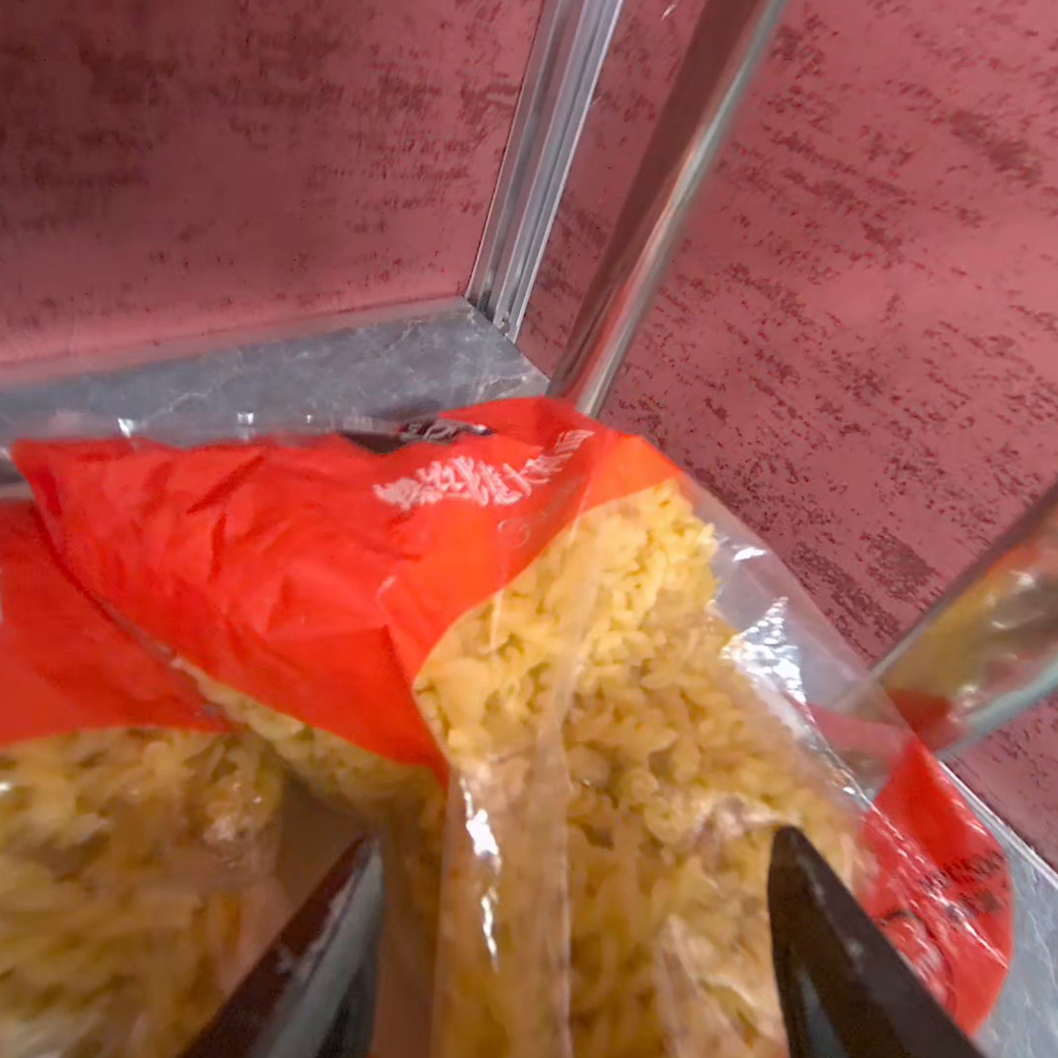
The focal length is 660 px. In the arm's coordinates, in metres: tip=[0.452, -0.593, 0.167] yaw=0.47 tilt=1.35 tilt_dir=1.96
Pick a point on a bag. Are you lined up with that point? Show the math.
Bag: at (448, 602)
Spot straight below the gripper: (521, 934)
Gap right in the picture ≈ -0.023 m
Gap up in the picture ≈ 0.044 m
Picture right, in the arm's axes = (cos(yaw), sin(yaw)) = (cos(0.47), sin(0.47)) = (0.892, 0.453)
Picture up, in the arm's axes = (-sin(yaw), cos(yaw)) = (-0.453, 0.892)
Move = gap right × picture right + gap up × picture up = -0.023 × (0.892, 0.453) + 0.044 × (-0.453, 0.892) = (-0.040, 0.029) m
Target = tip + move = (0.452, -0.593) + (-0.040, 0.029) = (0.412, -0.564) m
Distance to move = √((-0.040)² + 0.029²) = 0.049 m
Lined up (within 0.02 m)? 0.049 ≥ 0.02, so no
